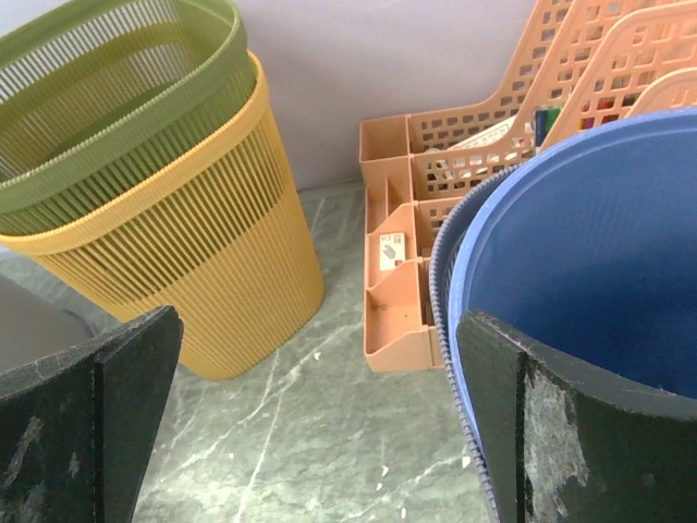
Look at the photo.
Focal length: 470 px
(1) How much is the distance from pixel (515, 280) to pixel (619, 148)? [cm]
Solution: 9.0 cm.
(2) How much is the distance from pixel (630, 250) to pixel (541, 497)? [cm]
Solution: 26.4 cm.
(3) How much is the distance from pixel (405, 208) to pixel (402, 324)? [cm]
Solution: 13.3 cm.
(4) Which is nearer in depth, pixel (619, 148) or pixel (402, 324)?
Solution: Pixel (619, 148).
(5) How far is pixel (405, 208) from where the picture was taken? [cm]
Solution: 54.6 cm.
